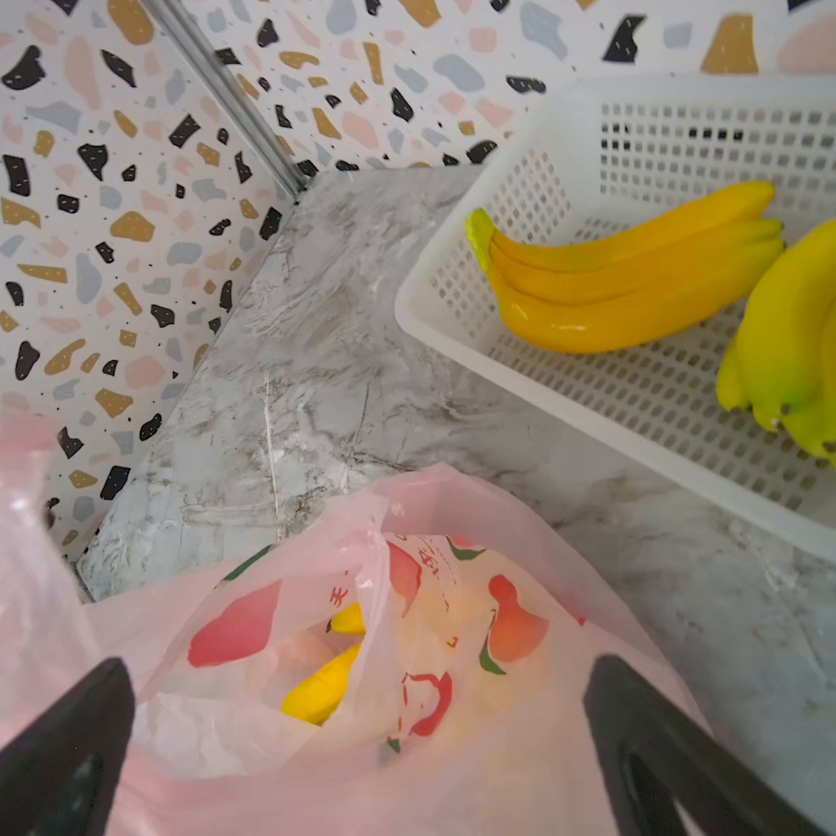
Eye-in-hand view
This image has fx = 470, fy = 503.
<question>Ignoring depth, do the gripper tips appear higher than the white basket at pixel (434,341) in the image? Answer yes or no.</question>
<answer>No.</answer>
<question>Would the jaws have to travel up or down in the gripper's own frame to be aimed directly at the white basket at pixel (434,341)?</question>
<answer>Down.</answer>
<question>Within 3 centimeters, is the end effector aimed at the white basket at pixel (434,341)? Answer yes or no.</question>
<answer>No.</answer>
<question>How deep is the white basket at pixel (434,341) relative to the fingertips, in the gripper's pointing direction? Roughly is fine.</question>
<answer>30 centimeters.</answer>
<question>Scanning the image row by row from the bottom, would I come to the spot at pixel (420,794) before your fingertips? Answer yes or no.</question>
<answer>Yes.</answer>
